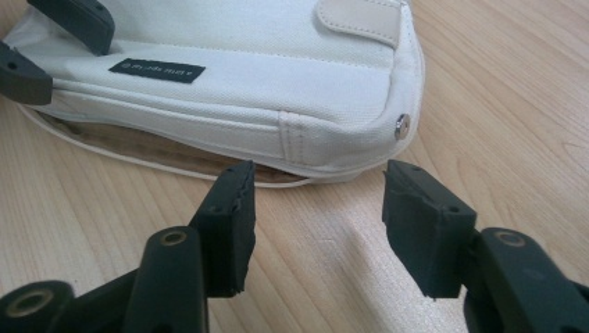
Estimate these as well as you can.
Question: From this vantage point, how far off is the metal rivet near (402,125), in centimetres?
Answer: Maybe 11.7 centimetres.

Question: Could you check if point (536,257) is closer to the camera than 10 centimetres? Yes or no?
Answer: Yes.

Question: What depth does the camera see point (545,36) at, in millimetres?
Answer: Approximately 185 millimetres.

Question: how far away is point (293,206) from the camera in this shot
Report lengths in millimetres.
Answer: Looks like 151 millimetres.

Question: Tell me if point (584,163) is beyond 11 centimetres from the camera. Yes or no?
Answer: Yes.

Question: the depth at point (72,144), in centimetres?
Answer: 17.3 centimetres or so.

